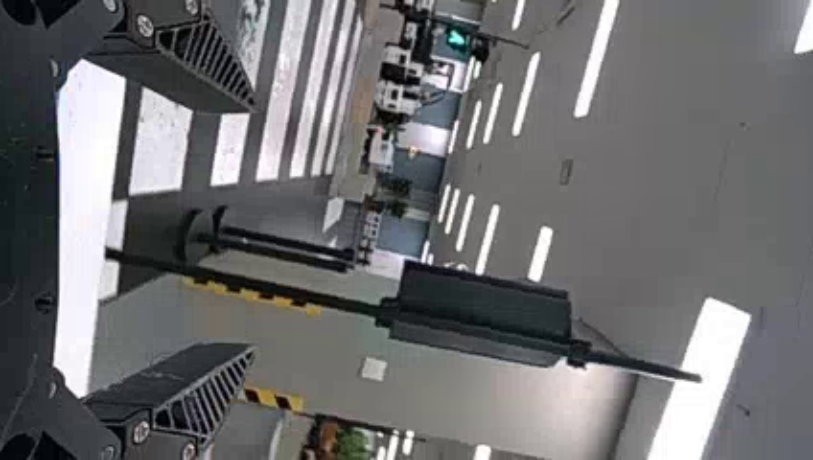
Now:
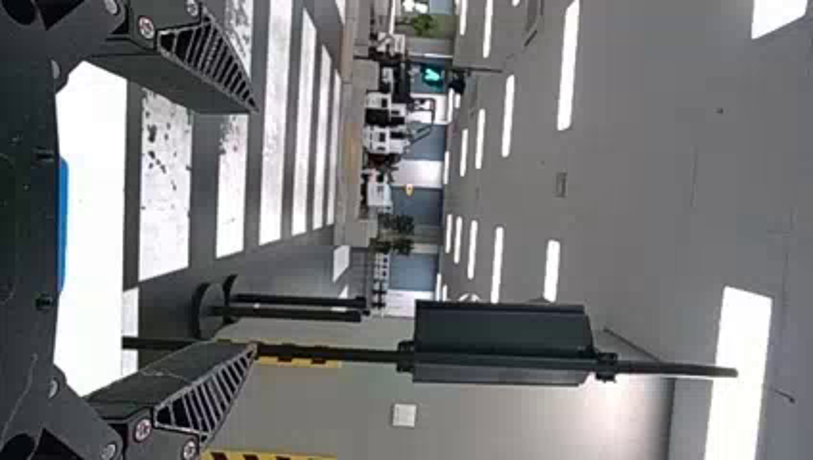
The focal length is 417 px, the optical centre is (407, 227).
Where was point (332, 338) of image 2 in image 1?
[315, 284]
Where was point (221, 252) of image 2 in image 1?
[216, 181]
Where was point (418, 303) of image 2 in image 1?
[407, 263]
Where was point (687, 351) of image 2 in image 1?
[656, 352]
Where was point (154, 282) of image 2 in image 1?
[144, 200]
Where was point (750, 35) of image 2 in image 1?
[793, 49]
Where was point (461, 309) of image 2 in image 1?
[448, 276]
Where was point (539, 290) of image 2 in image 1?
[525, 271]
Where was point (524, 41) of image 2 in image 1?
[557, 19]
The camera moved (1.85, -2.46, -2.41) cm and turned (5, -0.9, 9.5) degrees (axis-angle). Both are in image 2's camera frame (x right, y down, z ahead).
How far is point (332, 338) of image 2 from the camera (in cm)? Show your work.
Match in image 1: (315, 284)
Lens distortion: small
Without the rotation = (315, 284) rotated by (-5, 0.9, -9.5) degrees = (334, 335)
Shift in y = 335 − 338 = -3 px, too small to triangulate
Estimated depth ≈ 250.1 cm
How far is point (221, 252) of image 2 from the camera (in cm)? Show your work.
Match in image 1: (216, 181)
Lens distortion: small
Without the rotation = (216, 181) rotated by (-5, 0.9, -9.5) degrees = (222, 249)
Shift in y = 249 − 252 = -3 px, too small to triangulate
Estimated depth ≈ 250.1 cm
